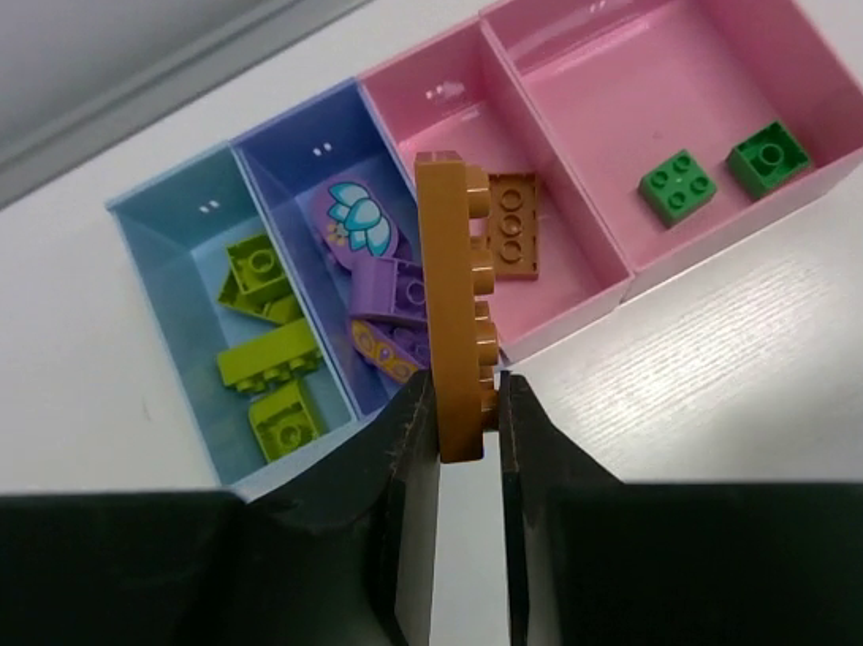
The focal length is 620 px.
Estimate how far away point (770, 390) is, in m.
0.35
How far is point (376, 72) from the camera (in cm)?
32.6
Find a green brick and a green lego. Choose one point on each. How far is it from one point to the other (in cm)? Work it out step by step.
Green brick: pixel (284, 417), depth ~ 34.3 cm
Green lego: pixel (770, 157), depth ~ 36.0 cm
Offset across the image ~ 31.5 cm
Depth offset = 36.0 - 34.3 = 1.7 cm
Straight-line distance = sqrt(offset across the image**2 + depth offset**2) = sqrt(31.5**2 + 1.7**2) = 31.5 cm
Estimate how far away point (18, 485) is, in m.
0.37
